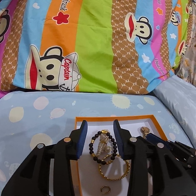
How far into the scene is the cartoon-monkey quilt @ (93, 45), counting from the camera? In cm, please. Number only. 30.8
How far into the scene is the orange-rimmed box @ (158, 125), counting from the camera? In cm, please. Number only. 19.9
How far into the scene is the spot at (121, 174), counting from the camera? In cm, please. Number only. 12.4
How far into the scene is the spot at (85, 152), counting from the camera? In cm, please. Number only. 15.2
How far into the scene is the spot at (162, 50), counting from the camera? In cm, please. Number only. 47.7
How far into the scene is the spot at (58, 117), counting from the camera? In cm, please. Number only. 20.1
